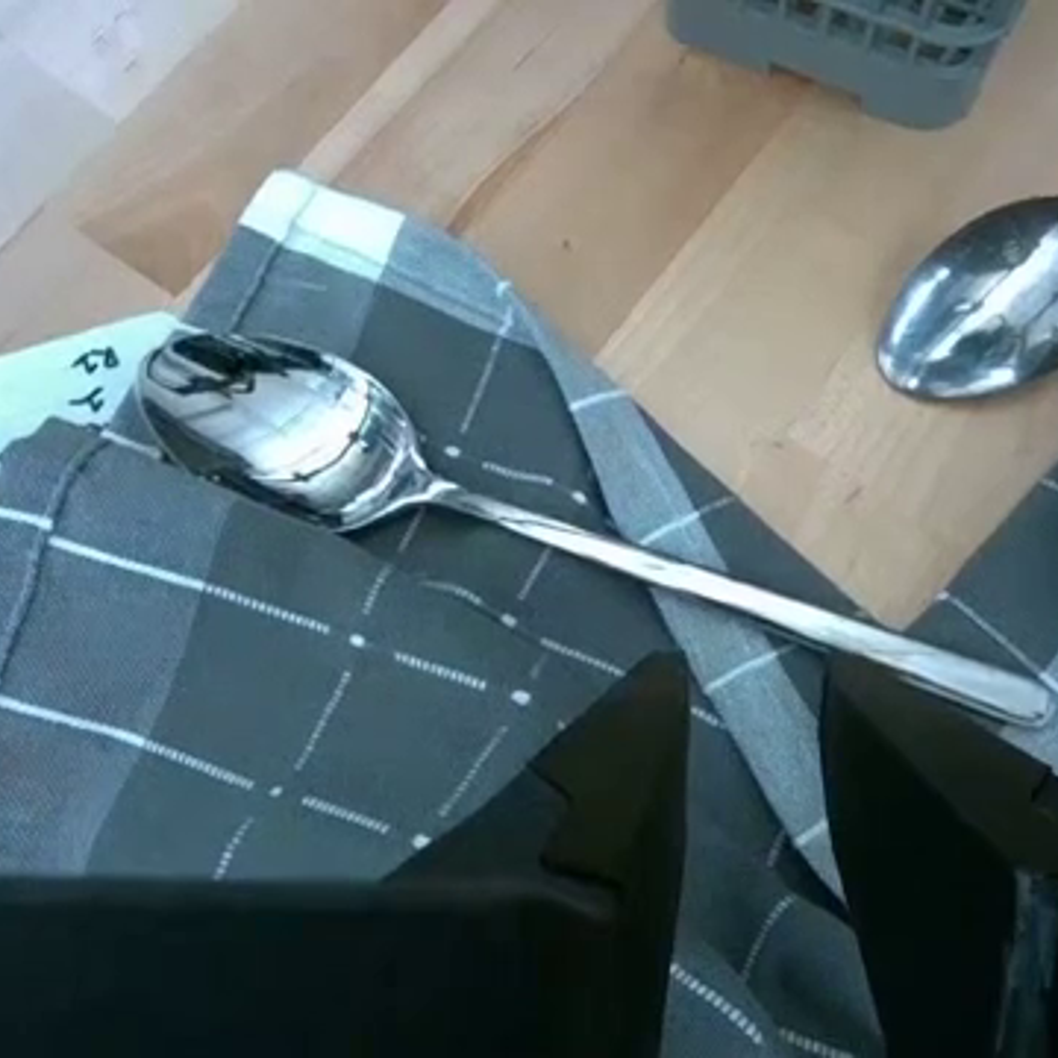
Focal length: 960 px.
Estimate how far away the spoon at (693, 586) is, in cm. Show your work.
Actual span ≈ 19.6 cm
Opposite edges: (145, 367), (1040, 725)
Span in pixels = √((1040 - 145)² + (725 - 367)²) = 964 px
Depth = focal length × actual span / span in pixels = 960 × 19.6 / 964 = 19.5 cm
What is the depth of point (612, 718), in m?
0.09
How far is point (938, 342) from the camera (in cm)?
21.8
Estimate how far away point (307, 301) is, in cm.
22.9
